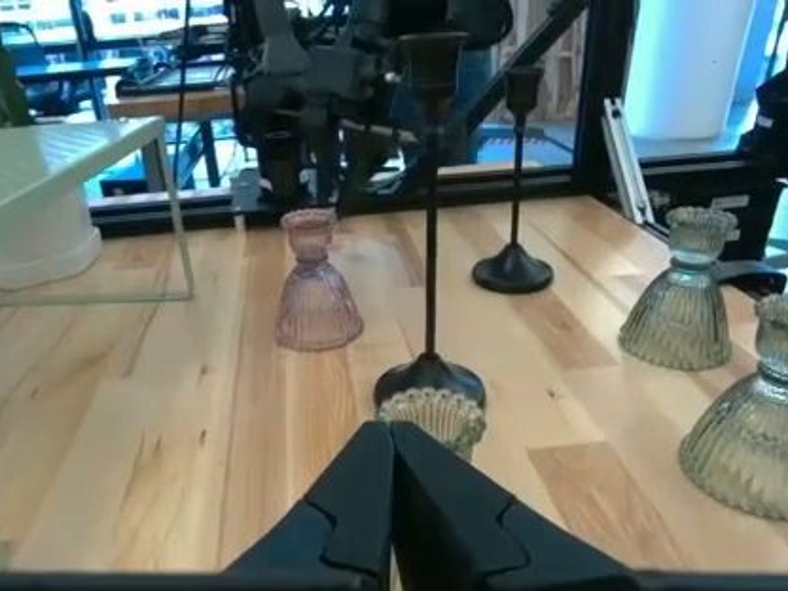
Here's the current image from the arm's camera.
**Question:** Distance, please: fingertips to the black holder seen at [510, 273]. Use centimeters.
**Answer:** about 45.0 centimeters

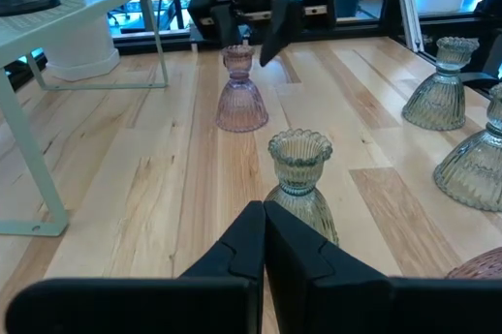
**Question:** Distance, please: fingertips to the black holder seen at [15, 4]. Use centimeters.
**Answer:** about 33.8 centimeters

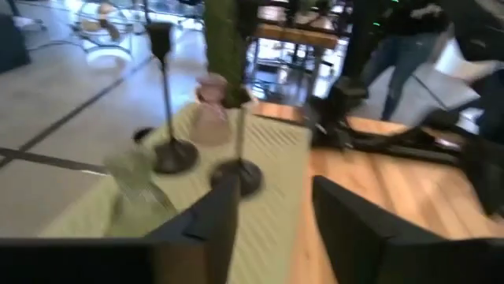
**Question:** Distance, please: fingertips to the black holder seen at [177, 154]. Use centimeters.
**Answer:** about 25.5 centimeters

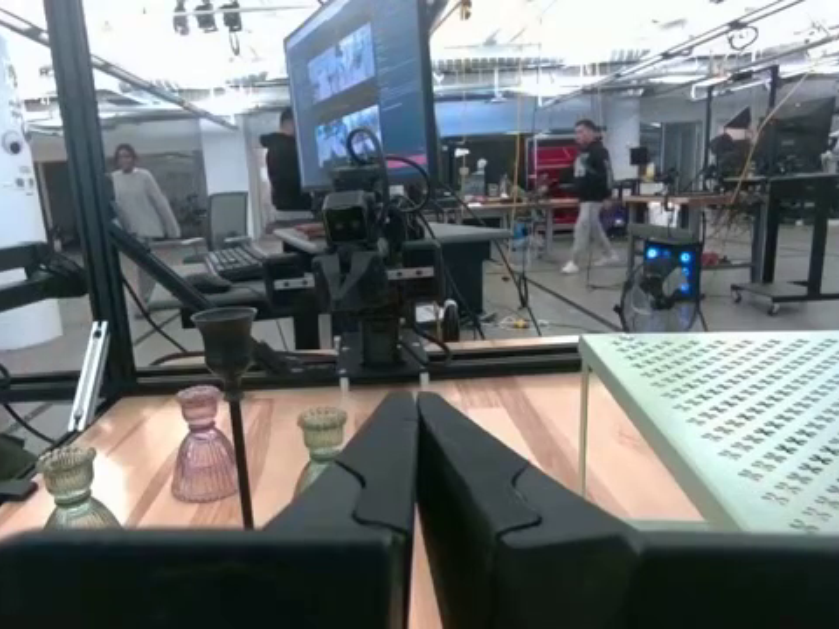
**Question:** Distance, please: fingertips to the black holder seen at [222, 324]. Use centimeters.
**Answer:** about 17.6 centimeters

